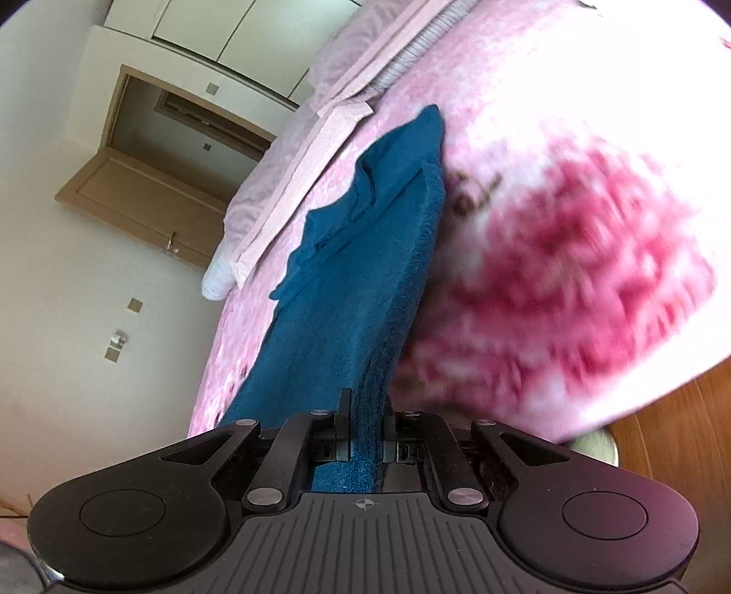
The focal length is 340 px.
**Question:** I'd like the distance from the camera to the point at <148, 287>.
Options: 202.2 centimeters | 350.3 centimeters
**Answer:** 202.2 centimeters

**Question:** Find the depth of the point at <473, 90>.
Options: 78.4 centimeters | 46.7 centimeters
**Answer:** 46.7 centimeters

**Question:** Measure the straight-line distance from the point at <181, 216> to the point at <271, 508>.
Options: 145.8 centimeters | 551.3 centimeters | 74.9 centimeters | 283.5 centimeters
**Answer:** 283.5 centimeters

**Question:** What is the Euclidean distance between the point at <473, 90> and the point at <148, 287>?
Options: 459.5 centimeters | 230.6 centimeters
**Answer:** 230.6 centimeters

**Question:** Need depth of the point at <181, 216> from the camera.
Options: 233.9 centimeters | 344.4 centimeters
**Answer:** 233.9 centimeters

**Question:** does the camera sit more than 71 centimeters from the point at <521, 45>
Options: No | Yes
**Answer:** No

**Question:** I'm trying to figure out if the point at <271, 508> or the point at <472, 134> is closer to the camera. Which?
Options: the point at <271, 508> | the point at <472, 134>
**Answer:** the point at <271, 508>

